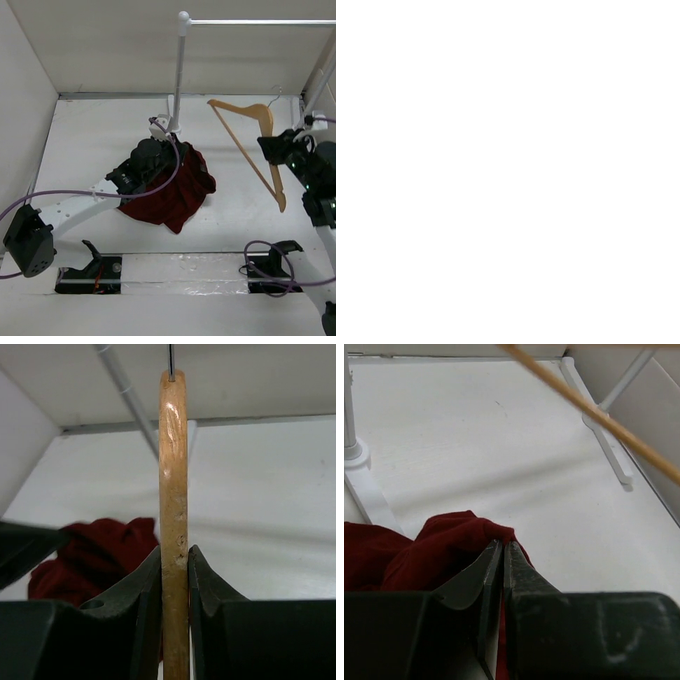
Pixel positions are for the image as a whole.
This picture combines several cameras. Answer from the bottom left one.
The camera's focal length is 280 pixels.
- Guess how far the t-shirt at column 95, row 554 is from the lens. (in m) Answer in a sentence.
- I'd say 0.372 meters.
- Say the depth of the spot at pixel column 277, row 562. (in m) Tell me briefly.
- Approximately 0.452 meters.
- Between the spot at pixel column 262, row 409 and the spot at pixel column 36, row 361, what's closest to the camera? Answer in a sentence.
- That would be the spot at pixel column 262, row 409.
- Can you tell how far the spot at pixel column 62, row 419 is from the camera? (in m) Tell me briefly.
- Approximately 0.952 meters.
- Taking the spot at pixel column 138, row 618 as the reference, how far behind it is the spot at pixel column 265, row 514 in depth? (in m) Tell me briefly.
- Approximately 0.435 meters.
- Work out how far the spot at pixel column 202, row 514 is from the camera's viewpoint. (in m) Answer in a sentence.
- The spot at pixel column 202, row 514 sits about 0.562 meters away.
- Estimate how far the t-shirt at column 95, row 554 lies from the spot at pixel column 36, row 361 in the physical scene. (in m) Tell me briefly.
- Straight line: 0.657 meters.
